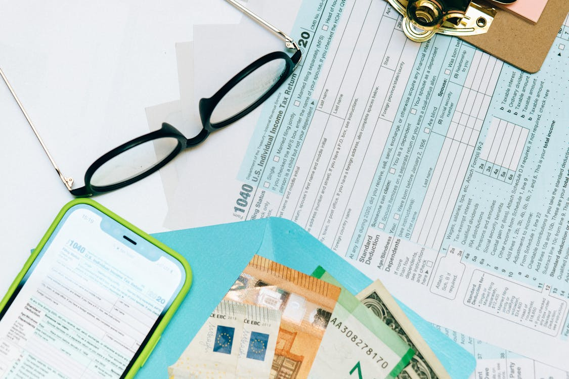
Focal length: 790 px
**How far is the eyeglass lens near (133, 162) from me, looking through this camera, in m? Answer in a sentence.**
In camera coordinates, the eyeglass lens near (133, 162) has a depth of 0.412m.

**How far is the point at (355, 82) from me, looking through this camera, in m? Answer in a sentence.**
In camera coordinates, the point at (355, 82) has a depth of 0.420m.

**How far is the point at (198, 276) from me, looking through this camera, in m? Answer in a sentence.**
In camera coordinates, the point at (198, 276) has a depth of 0.414m.

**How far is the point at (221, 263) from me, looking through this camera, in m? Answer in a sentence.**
In camera coordinates, the point at (221, 263) has a depth of 0.415m.

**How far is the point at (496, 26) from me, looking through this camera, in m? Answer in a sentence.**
In camera coordinates, the point at (496, 26) has a depth of 0.418m.

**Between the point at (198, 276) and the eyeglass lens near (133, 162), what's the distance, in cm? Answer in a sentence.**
The real-world distance between the point at (198, 276) and the eyeglass lens near (133, 162) is approximately 6.8cm.

